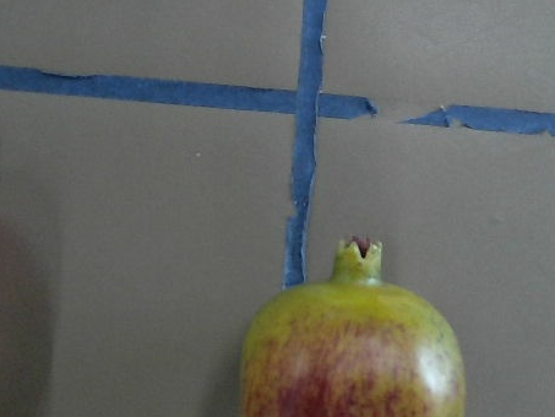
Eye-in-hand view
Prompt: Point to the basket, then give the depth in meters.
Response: Not found

Prompt: Point to a pomegranate.
Response: (353, 380)

